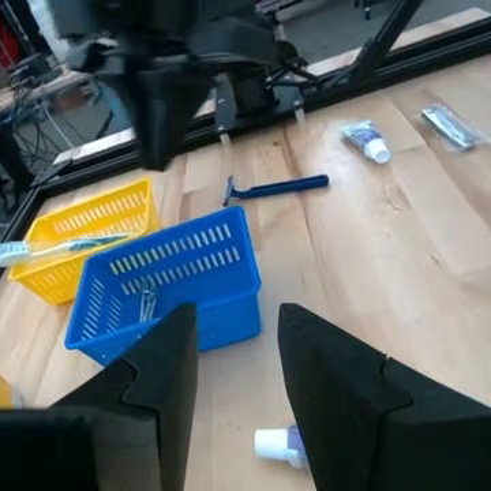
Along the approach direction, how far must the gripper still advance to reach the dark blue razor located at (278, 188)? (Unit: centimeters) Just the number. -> 37.6
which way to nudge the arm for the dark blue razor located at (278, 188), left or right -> right
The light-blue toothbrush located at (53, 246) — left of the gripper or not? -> yes
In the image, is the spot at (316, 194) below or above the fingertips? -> above
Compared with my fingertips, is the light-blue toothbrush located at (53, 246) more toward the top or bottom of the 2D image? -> top
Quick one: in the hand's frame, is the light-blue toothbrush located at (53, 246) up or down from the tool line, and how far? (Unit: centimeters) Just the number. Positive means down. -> 9.8
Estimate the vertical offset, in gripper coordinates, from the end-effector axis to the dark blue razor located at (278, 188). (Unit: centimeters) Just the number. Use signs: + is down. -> 4.6
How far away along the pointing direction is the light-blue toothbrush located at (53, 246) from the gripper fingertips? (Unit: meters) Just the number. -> 0.337
